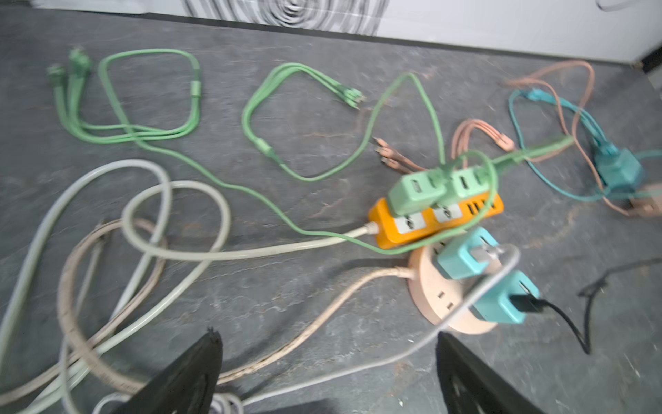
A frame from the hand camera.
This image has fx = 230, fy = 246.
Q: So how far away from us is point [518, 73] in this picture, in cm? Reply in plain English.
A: It's roughly 41.3 cm from the lens.
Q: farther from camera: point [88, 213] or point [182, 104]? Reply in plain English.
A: Farther: point [182, 104]
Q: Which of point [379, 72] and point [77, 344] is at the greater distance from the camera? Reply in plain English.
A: Point [379, 72], I'd say.
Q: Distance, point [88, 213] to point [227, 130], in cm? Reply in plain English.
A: It's about 16.0 cm.
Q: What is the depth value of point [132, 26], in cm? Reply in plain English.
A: I'd say 31.6 cm.
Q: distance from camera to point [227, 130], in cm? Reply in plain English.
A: The camera is 28.7 cm from point [227, 130].
